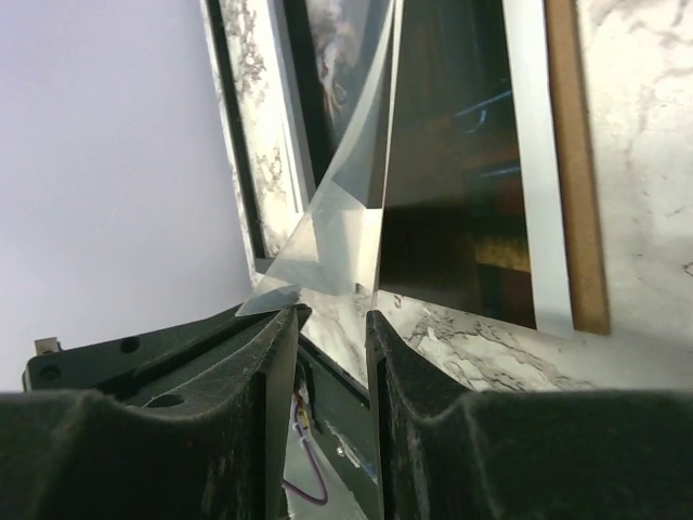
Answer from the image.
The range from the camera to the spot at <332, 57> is 26 cm.
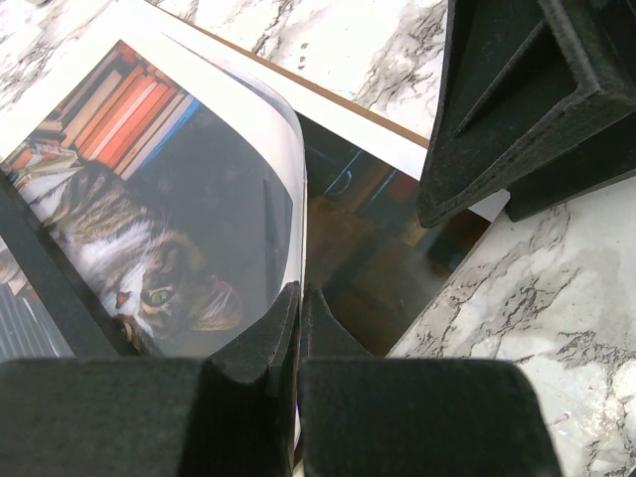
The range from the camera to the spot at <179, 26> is 33 cm.
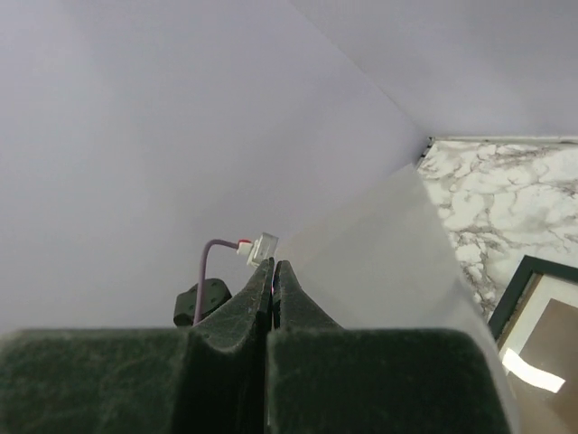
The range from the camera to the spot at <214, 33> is 71 cm.
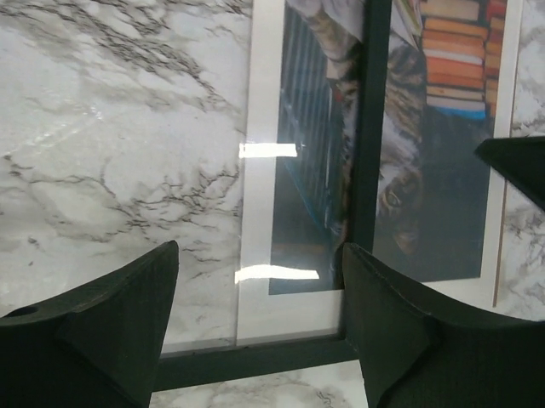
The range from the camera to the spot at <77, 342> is 7 cm.
